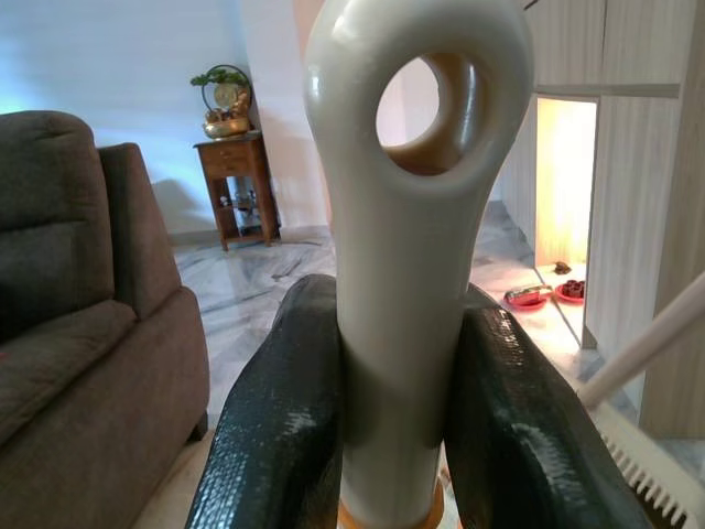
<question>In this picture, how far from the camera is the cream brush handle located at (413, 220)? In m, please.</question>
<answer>About 0.060 m from the camera.</answer>
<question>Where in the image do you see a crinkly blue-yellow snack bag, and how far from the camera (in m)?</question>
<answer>I can't answer that: there isn't a crinkly blue-yellow snack bag in the photo.</answer>
